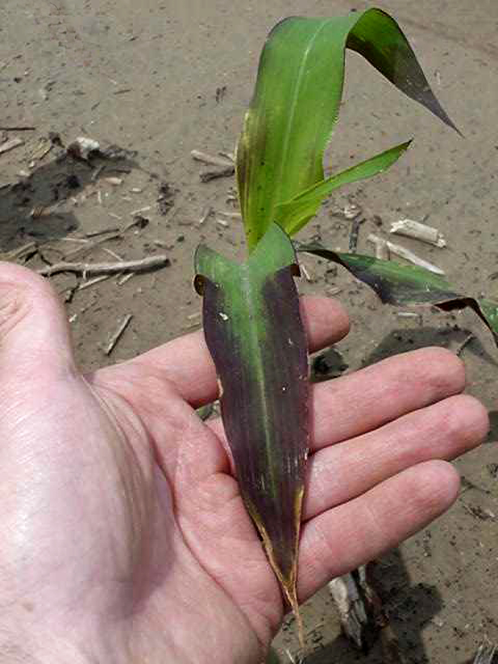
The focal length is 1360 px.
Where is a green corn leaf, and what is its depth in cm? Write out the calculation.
Pixel: (261, 386)
Endpoints: (269, 229), (298, 614)
Size in pixels = sqrt((298 - 269)**2 + (614 - 229)**2) = 386 px
Actual size ~ 12.7 cm
Distance from the camera = focal length * actual size / size in pixels = 1360 * 12.7 / 386 = 44.7 cm
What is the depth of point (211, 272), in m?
0.476
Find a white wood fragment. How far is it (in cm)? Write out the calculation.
Pixel: (408, 255)
Endpoints: (368, 235), (443, 274)
Size in pixels = sqrt((443 - 368)**2 + (274 - 235)**2) = 85 px
Actual size ~ 3.7 cm
Distance from the camera = focal length * actual size / size in pixels = 1360 * 3.7 / 85 = 59.2 cm
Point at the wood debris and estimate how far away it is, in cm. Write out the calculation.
Pixel: (108, 266)
Endpoints: (37, 270), (170, 262)
Size in pixels = sqrt((170 - 37)**2 + (270 - 262)**2) = 133 px
Actual size ~ 5.9 cm
Distance from the camera = focal length * actual size / size in pixels = 1360 * 5.9 / 133 = 60.3 cm
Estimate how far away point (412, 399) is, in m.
0.470
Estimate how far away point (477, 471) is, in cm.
51.8
